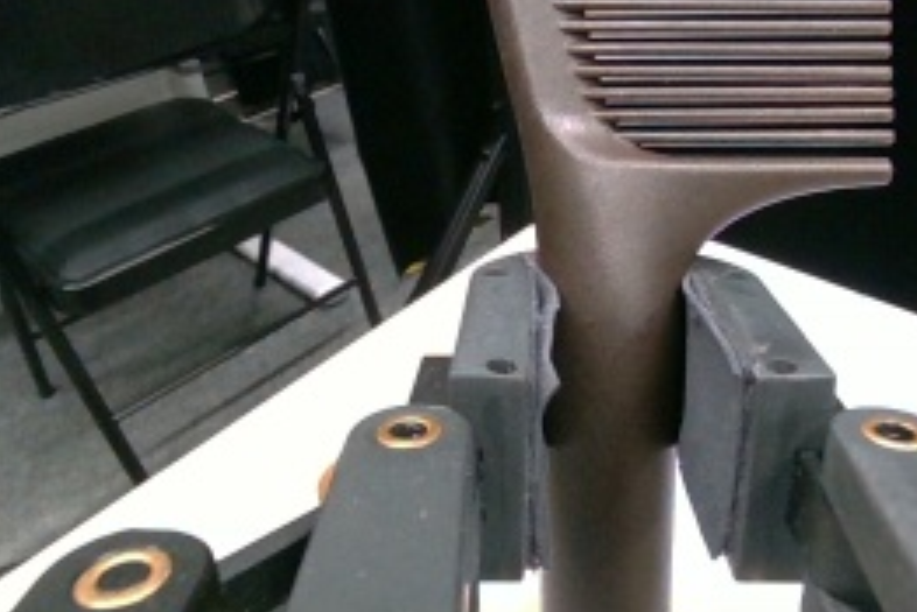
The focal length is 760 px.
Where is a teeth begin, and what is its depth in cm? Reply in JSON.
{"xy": [722, 5], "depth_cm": 9.6}
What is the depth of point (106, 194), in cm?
102.6
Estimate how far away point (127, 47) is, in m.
0.888
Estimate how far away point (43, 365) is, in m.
1.301
